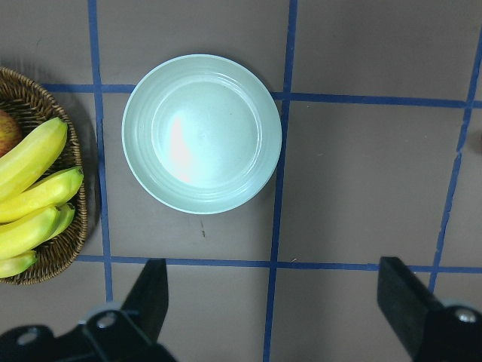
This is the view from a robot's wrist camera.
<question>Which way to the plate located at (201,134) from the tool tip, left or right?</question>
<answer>left</answer>
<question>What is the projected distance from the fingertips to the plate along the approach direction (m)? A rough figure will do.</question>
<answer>0.31 metres</answer>
